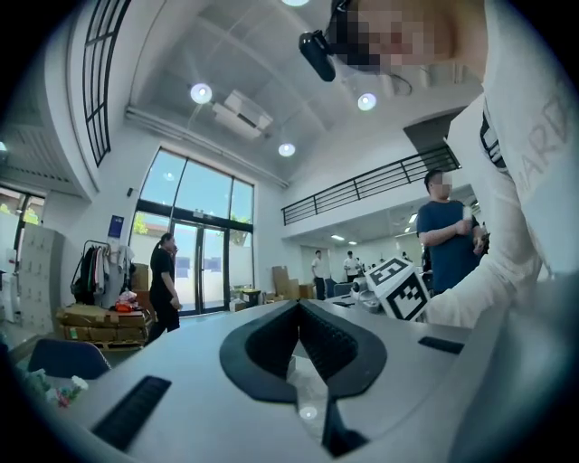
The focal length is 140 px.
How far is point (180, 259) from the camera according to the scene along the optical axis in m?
2.865

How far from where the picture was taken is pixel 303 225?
5.038 m

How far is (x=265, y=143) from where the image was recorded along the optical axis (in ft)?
16.213

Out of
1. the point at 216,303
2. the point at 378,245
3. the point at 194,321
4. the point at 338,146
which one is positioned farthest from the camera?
the point at 378,245

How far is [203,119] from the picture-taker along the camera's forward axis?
3.164 meters

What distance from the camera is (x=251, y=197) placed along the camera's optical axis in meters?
5.101

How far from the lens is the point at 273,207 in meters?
5.432

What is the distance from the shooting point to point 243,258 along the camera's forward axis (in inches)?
168.50

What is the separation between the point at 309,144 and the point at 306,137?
387mm

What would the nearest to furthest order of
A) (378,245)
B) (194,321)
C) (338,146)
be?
(194,321) → (338,146) → (378,245)

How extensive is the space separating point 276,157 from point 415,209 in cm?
583.6

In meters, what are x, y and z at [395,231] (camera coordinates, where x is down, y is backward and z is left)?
(0.051, -5.970, -5.120)

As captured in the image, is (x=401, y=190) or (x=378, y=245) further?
(x=378, y=245)

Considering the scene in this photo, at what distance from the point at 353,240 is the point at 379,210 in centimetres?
371.6

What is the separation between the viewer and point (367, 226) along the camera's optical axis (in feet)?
15.720

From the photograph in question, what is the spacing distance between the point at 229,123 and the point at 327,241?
674.8 centimetres

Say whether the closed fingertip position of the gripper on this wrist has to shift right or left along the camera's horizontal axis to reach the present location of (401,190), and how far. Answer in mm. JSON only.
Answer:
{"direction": "right", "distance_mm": 2986}

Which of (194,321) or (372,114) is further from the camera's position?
(372,114)

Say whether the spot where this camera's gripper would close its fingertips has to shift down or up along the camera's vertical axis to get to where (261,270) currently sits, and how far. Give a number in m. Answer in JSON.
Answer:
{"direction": "down", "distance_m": 1.268}

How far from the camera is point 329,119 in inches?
175.09

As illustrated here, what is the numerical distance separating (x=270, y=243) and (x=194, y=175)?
337.4cm

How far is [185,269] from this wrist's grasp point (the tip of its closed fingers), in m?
4.055

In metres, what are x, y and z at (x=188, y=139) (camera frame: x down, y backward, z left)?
(-2.664, -2.961, 3.064)

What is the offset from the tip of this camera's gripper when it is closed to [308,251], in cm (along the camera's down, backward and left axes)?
(96.8, -647.6, -68.1)

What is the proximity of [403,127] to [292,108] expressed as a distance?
3.883m

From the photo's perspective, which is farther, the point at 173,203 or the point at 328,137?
the point at 328,137

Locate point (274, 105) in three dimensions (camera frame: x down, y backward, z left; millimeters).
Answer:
(-4202, -3596, 646)
